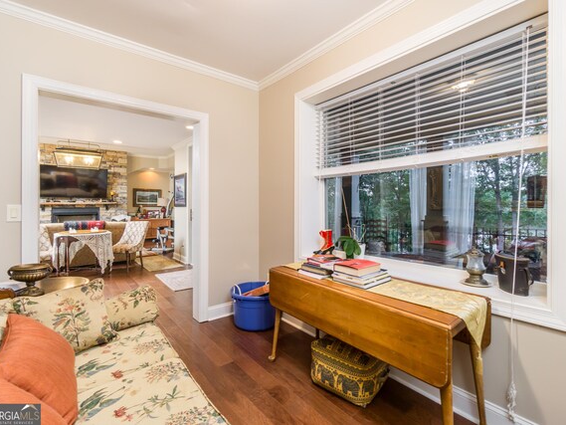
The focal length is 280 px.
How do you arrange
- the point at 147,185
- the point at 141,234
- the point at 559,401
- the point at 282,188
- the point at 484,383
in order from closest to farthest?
1. the point at 559,401
2. the point at 484,383
3. the point at 282,188
4. the point at 141,234
5. the point at 147,185

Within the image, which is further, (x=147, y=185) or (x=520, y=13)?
(x=147, y=185)

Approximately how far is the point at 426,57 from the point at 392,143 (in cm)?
59

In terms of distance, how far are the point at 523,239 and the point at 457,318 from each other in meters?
0.76

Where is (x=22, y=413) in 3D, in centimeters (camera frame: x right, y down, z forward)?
(-67, 51, 75)

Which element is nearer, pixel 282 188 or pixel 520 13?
pixel 520 13

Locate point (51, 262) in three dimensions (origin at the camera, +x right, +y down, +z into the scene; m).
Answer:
(-3.96, 0.85, 4.99)

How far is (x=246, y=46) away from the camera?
2.46 metres

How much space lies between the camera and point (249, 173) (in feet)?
10.5

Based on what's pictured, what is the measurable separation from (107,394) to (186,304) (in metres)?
2.44

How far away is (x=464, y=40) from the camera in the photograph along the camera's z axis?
1.64 m

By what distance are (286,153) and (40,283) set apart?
2.19 metres

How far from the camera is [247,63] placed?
2753 millimetres

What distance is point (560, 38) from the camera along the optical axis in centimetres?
122

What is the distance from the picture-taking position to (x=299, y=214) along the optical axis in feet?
8.67

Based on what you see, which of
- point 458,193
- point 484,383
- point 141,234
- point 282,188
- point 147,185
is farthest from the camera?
point 147,185

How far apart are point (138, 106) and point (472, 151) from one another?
2622mm

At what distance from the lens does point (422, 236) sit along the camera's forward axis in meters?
2.04

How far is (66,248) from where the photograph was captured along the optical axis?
475 cm

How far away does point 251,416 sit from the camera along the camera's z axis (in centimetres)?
160

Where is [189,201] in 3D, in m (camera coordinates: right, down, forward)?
(-1.86, -0.22, 5.69)

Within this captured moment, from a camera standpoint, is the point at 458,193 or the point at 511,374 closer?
the point at 511,374

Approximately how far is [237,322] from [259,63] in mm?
2545
